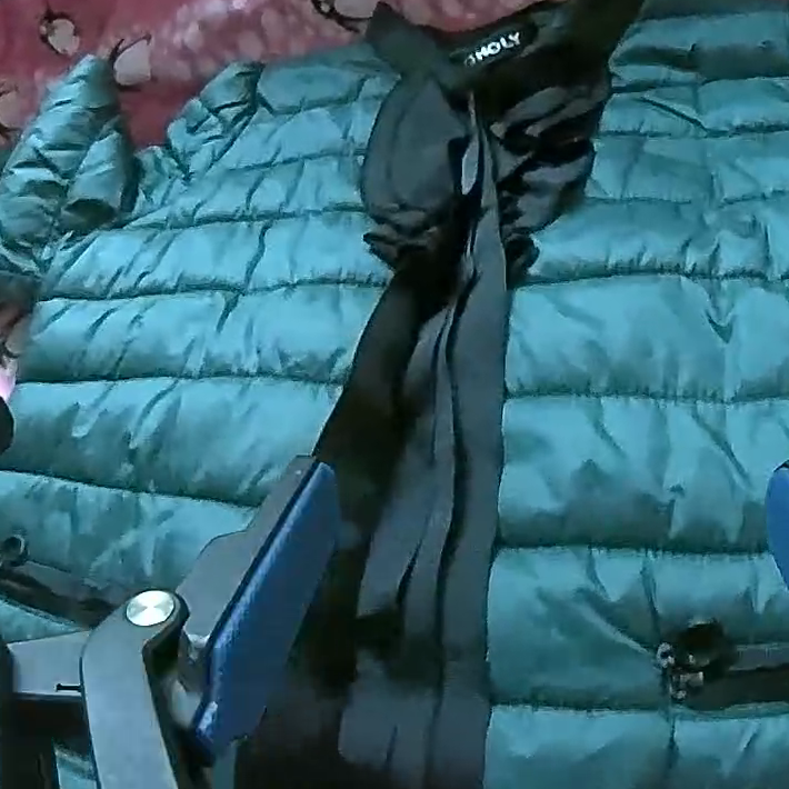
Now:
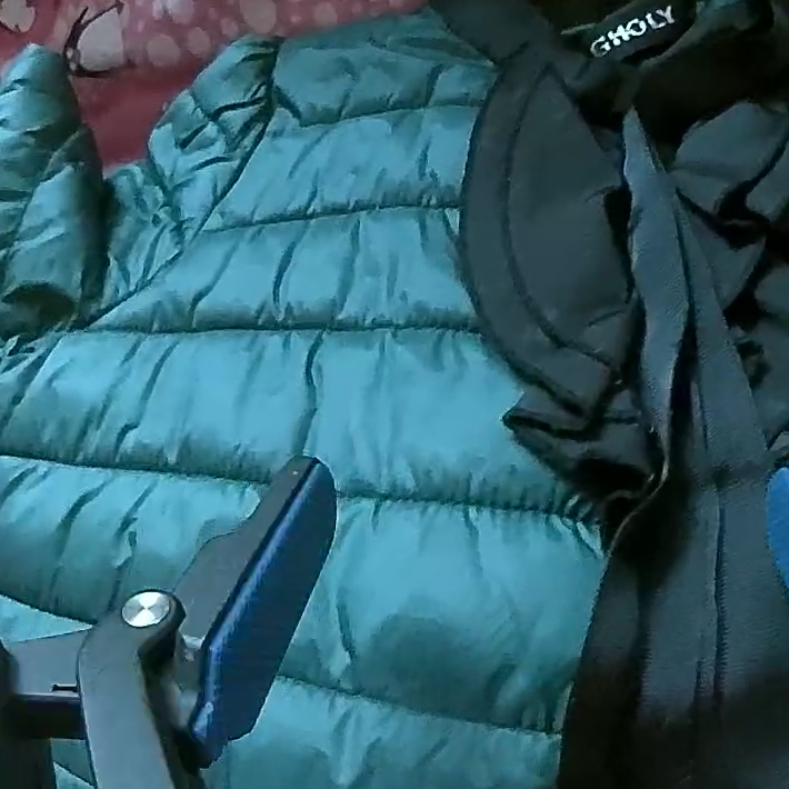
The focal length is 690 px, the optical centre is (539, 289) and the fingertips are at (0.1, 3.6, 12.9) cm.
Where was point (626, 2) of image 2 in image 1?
[492, 32]
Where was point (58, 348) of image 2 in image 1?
[100, 238]
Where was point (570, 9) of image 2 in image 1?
[457, 39]
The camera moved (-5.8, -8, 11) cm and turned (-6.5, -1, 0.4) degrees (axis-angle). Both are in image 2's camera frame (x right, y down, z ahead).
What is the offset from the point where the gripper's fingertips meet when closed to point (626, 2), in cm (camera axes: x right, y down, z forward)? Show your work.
In image 1: (492, 32)
Lens distortion: too large to triangulate
Depth by eye: about 26.8 cm
Right of the camera: about 3.6 cm
Down from the camera: about -11.9 cm
Offset = (right, down, depth) - fingertips = (3.6, -11.9, 26.8) - (0.1, 3.6, 12.9) = (3.5, -15.5, 13.9) cm
Between the fingers? no
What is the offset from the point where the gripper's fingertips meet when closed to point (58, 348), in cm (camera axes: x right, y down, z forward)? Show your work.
In image 1: (100, 238)
Lens distortion: too large to triangulate
Depth by eye: about 19.4 cm
Right of the camera: about -16.5 cm
Down from the camera: about 2.0 cm
Offset = (right, down, depth) - fingertips = (-16.5, 2.0, 19.4) - (0.1, 3.6, 12.9) = (-16.6, -1.6, 6.5) cm
Between the fingers? no
